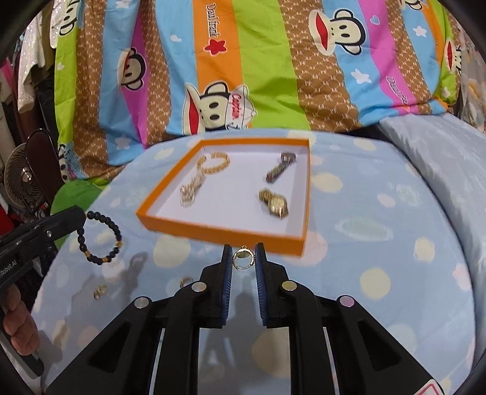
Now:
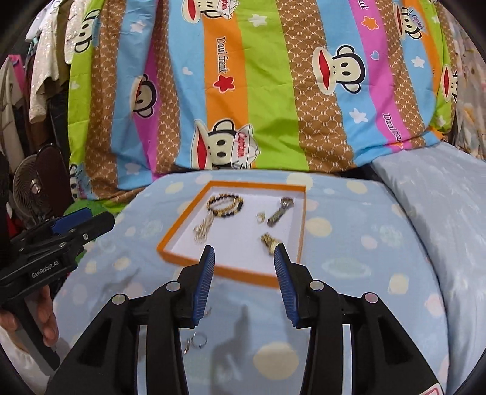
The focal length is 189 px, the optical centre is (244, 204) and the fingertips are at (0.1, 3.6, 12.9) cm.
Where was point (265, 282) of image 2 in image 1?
[267, 244]
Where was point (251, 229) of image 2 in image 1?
[247, 185]
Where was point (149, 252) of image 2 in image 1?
[132, 221]
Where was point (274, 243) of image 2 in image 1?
[275, 200]
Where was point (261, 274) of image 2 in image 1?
[262, 234]
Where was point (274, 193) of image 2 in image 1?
[273, 148]
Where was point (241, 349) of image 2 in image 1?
[241, 331]
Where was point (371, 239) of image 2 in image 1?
[388, 197]
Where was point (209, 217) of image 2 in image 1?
[199, 177]
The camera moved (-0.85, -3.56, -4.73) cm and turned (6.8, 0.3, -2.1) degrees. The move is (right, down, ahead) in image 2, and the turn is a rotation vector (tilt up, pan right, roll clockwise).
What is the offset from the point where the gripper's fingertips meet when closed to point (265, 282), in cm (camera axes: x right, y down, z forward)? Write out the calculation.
In image 1: (267, 244)
Lens distortion: too large to triangulate
Depth ≈ 22.0 cm
Right of the camera ≈ 2.7 cm
Down from the camera ≈ 9.7 cm
Offset = (right, down, depth) - fingertips = (2.7, 9.7, 22.0) - (0.1, 3.6, 12.9) = (2.6, 6.1, 9.1) cm
If I closed now, would that point be between the fingertips? no
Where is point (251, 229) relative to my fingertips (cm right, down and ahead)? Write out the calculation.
In image 1: (247, 185)
Lens distortion: small
Without the rotation = (247, 185) rotated by (-6.8, -0.3, 2.1) degrees = (246, 208)
Disparity in y = 208 - 229 = -21 px
Pixels from centre = 208 - 204 = 4 px
Depth = (focal length * move down - pixels from centre * move ahead) / disparity = (189 * (-3.56) - 4 * (-4.73)) / (-21) = (-672.84 - (-18.92)) / (-21) = -653.92 / (-21) = 31.1 cm
Right of the camera = (x - centre x) * depth / focal length = (251 - 244) * 31.1 / 189 = 1.2 cm
Down from the camera = (y - centre y) * depth / focal length = (229 - 204) * 31.1 / 189 = 4.1 cm
Offset = (right, down, depth) - fingertips = (1.2, 4.1, 31.1) - (0.1, 3.6, 12.9) = (1.1, 0.5, 18.2) cm
If I closed now, would that point be between the fingertips? no
